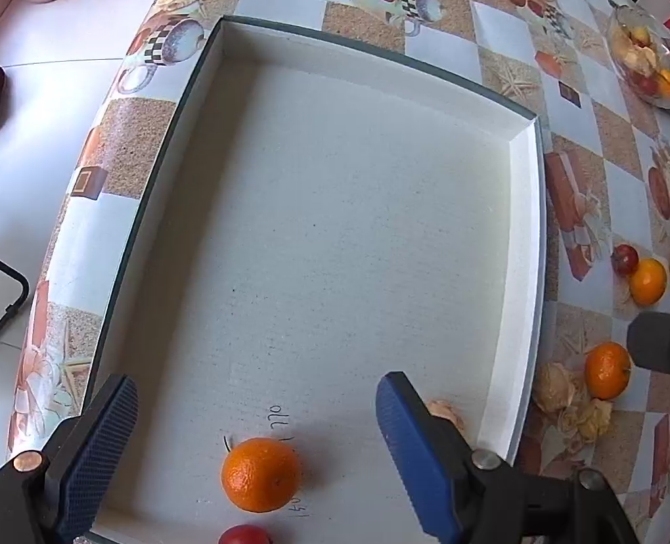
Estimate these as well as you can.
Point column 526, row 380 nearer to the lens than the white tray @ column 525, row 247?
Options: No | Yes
Yes
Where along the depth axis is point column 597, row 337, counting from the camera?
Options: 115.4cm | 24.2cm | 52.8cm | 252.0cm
24.2cm
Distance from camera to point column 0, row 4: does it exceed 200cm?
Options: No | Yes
No
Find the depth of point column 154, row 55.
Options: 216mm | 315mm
216mm
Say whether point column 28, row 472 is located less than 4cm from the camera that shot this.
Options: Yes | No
No
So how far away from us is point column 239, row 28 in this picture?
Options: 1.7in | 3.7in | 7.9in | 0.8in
7.9in
